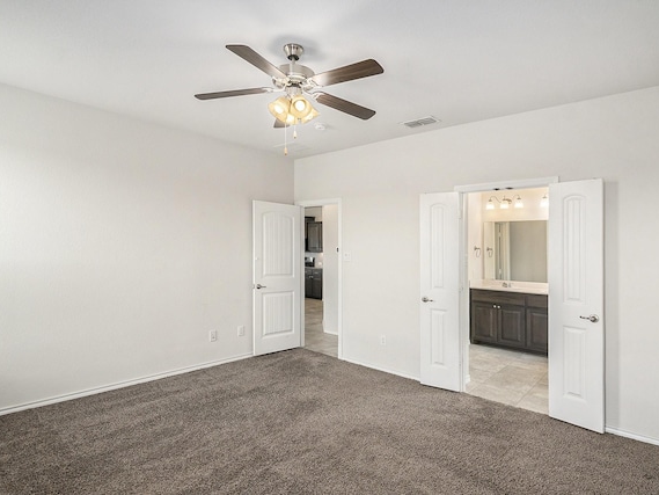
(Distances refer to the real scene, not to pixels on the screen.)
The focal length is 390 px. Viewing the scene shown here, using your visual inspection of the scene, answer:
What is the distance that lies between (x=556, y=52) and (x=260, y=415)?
351 centimetres

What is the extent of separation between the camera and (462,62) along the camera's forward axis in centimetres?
267

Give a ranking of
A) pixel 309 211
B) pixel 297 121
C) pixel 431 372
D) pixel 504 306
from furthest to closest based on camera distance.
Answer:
1. pixel 309 211
2. pixel 504 306
3. pixel 431 372
4. pixel 297 121

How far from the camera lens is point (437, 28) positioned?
2.27 metres

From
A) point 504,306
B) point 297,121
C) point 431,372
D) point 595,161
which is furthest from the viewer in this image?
point 504,306

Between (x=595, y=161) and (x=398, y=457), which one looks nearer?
(x=398, y=457)

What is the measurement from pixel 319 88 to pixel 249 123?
129cm

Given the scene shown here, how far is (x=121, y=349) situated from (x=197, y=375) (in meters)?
0.85

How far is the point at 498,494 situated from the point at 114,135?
438 cm

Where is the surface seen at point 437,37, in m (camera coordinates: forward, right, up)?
(2.37, 0.66, 1.28)

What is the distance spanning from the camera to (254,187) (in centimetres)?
520

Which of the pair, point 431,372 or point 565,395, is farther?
point 431,372

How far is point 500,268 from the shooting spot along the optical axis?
5900mm

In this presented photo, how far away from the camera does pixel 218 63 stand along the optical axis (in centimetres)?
275

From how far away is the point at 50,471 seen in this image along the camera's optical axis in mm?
2556

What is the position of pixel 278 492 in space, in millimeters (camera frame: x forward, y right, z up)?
(2322, -300, -1445)

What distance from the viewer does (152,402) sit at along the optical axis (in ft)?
11.9

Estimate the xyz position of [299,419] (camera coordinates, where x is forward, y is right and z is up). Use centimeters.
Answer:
(330, -25, -144)

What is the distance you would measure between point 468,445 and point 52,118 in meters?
4.41

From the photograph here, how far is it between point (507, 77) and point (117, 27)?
2627 millimetres

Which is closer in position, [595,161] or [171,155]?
[595,161]

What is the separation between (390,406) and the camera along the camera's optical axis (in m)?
3.57

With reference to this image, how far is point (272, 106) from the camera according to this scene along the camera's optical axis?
2458 mm
